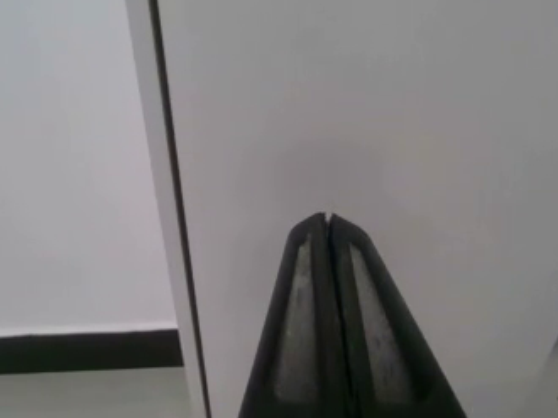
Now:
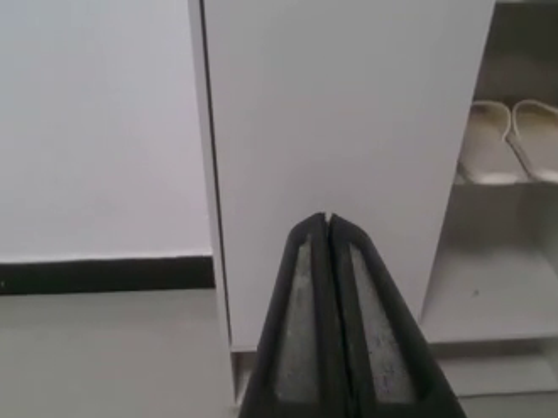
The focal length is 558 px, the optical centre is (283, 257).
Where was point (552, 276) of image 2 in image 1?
out of view
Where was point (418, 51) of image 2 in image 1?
[553, 75]
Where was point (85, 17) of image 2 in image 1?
out of view
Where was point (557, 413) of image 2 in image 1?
out of view
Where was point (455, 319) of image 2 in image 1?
out of view
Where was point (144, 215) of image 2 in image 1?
[100, 280]
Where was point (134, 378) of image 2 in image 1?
out of view
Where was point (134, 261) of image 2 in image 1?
[90, 336]
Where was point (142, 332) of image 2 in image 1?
out of view
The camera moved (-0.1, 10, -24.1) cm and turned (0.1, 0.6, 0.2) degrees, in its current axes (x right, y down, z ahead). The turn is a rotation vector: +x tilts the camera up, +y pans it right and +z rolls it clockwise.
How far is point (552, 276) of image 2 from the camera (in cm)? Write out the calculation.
Match in image 1: out of view, so can't triangulate
Depth ≈ 85.9 cm
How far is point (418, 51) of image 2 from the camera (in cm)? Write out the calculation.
Match in image 1: (553, 75)
Lens distortion: small
Corrected for the turn = (553, 75) rotated by (-0.1, -0.6, -0.2) degrees = (545, 76)
Disparity in x = 545 - 418 = 127 px
Pixels from centre = 545 - 283 = 262 px
Depth = (focal length × move right - pixels from centre × move ahead) / disparity = (558 × (-0.1) - 262 × (-24.1)) / 127 = (-55.8 - (-6314.2)) / 127 = 6258.4 / 127 = 49.3 cm
